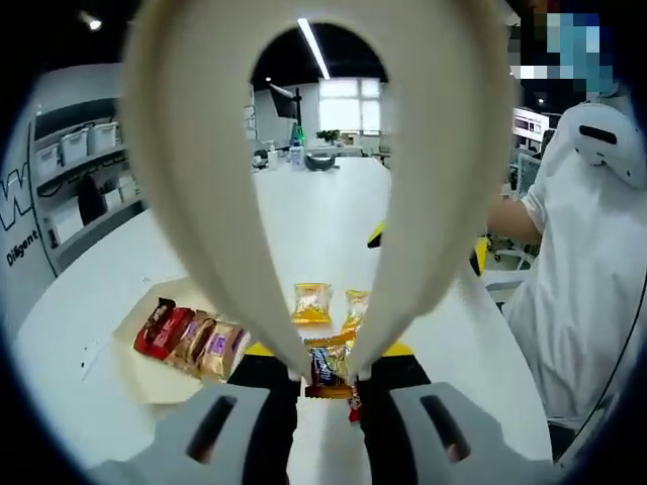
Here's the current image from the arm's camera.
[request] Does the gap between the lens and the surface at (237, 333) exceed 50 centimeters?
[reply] no
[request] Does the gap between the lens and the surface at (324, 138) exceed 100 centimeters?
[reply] yes
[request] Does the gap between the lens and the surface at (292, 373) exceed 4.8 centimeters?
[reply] yes
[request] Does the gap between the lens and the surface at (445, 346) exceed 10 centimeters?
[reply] yes
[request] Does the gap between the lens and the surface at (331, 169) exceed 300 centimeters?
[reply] no
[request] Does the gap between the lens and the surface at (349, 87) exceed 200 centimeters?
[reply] yes
